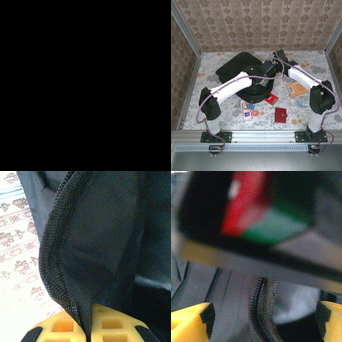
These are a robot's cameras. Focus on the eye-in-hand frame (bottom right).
Question: From where this photo was taken, how far away is the point at (199, 321)? Report lengths in inches.
Answer: Roughly 2.9 inches.

Question: I need to know which is nearer the camera, the point at (206, 313) or the point at (175, 280).
Answer: That's the point at (206, 313).

Question: How far away from the viewer does the point at (279, 291) sit? Report lengths in inches.
Answer: Around 9.8 inches.

Question: Find which of the point at (326, 328) and the point at (174, 278) lies farther from the camera.
Answer: The point at (174, 278) is more distant.

Question: I'd like to know the distance between the point at (279, 291) and the point at (175, 280). Report lengths in inches.
Answer: Around 7.1 inches.

Question: Give the depth of the point at (179, 290) relative to the camera. Report lengths in inches.
Answer: The camera is 9.3 inches from the point at (179, 290).

